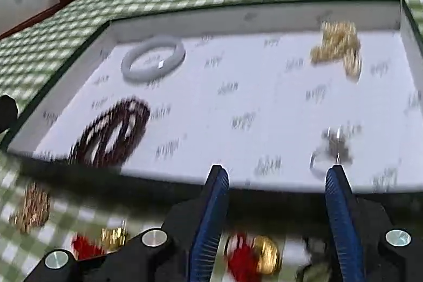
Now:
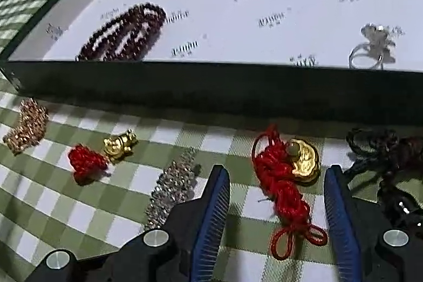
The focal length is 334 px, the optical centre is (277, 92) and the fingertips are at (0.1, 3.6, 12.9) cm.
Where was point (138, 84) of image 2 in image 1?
[128, 182]
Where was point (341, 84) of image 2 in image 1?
[300, 190]
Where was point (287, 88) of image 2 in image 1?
[254, 194]
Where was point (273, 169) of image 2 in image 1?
[242, 264]
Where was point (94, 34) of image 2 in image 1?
[87, 128]
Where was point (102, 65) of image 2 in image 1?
[95, 171]
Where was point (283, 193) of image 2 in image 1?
out of view
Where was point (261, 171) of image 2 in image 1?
[232, 266]
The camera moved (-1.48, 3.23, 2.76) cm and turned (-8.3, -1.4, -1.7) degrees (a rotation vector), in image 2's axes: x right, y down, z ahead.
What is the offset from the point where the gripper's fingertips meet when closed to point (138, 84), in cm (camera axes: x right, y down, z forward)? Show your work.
In image 1: (128, 182)
Lens distortion: too large to triangulate
Depth ≈ 16.5 cm
Right of the camera ≈ -7.3 cm
Down from the camera ≈ -0.4 cm
Offset = (right, down, depth) - fingertips = (-7.3, -0.4, 16.5) - (0.1, 3.6, 12.9) = (-7.4, -4.0, 3.6) cm
Between the fingers? no
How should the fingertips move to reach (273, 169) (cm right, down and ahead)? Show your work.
In image 1: (242, 264)
Lens distortion: too large to triangulate
Depth ≈ 13.5 cm
Right of the camera = (x - centre x) * depth / focal length = (273 - 277) * 13.5 / 334 = -0.2 cm
Down from the camera = (y - centre y) * depth / focal length = (169 - 92) * 13.5 / 334 = 3.1 cm
Offset = (right, down, depth) - fingertips = (-0.2, 3.1, 13.5) - (0.1, 3.6, 12.9) = (-0.3, -0.5, 0.6) cm
Between the fingers? maybe
